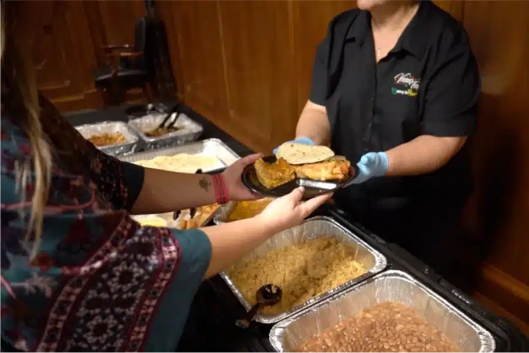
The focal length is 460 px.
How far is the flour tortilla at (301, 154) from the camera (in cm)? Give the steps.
Opposite edges: (276, 151), (332, 157)
Physical size ≈ 15.9 cm
Size in the image = √((332 - 276)² + (157 - 151)²) = 56 px
Distance = focal length × physical size / size in the image = 460 × 15.9 / 56 = 130.6 cm
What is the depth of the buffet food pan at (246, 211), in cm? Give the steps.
Opposite edges: (214, 214), (270, 202)
Physical size ≈ 17.4 cm
Size in the image = √((270 - 214)² + (214 - 202)²) = 57 px
Distance = focal length × physical size / size in the image = 460 × 17.4 / 57 = 140.4 cm
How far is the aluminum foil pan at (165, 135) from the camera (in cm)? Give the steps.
Opposite edges: (136, 133), (199, 124)
Physical size ≈ 32.4 cm
Size in the image = √((199 - 136)² + (133 - 124)²) = 64 px
Distance = focal length × physical size / size in the image = 460 × 32.4 / 64 = 232.9 cm
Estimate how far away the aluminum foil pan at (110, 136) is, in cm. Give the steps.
Opposite edges: (74, 127), (137, 147)
Physical size ≈ 34.4 cm
Size in the image = √((137 - 74)² + (147 - 127)²) = 66 px
Distance = focal length × physical size / size in the image = 460 × 34.4 / 66 = 239.8 cm
